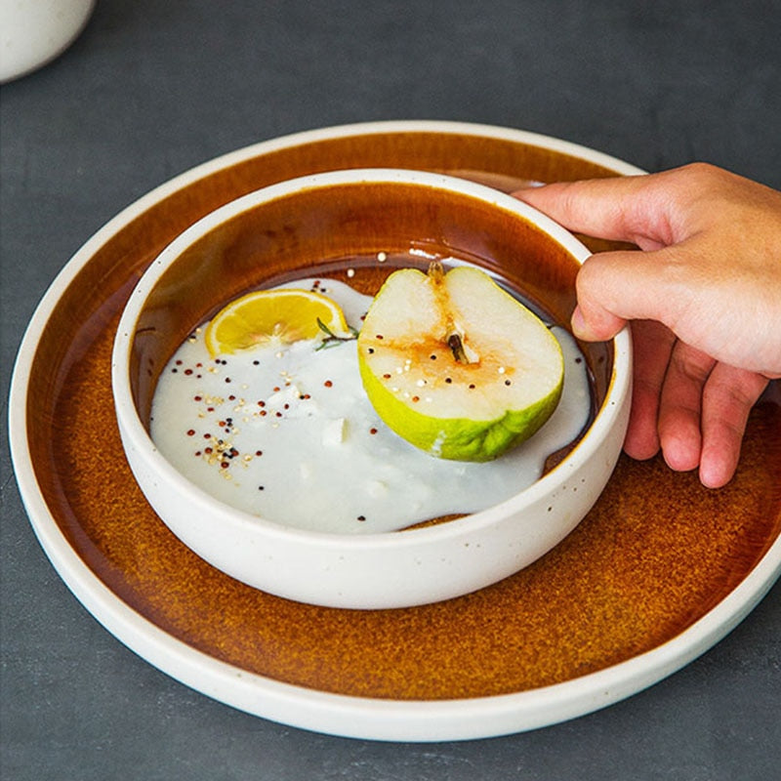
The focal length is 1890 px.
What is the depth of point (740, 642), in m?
0.58
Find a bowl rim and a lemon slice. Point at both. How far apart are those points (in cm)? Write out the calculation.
Bowl rim: pixel (357, 539), depth ≈ 52.3 cm
Lemon slice: pixel (272, 320), depth ≈ 62.7 cm
Gap across the image ≈ 7.1 cm
Depth gap = 62.7 - 52.3 = 10.4 cm
Distance = sqrt(gap across the image^2 + depth gap^2) = sqrt(7.1^2 + 10.4^2) = 12.6 cm
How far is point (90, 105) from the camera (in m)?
0.78
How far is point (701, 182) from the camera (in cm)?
60.3
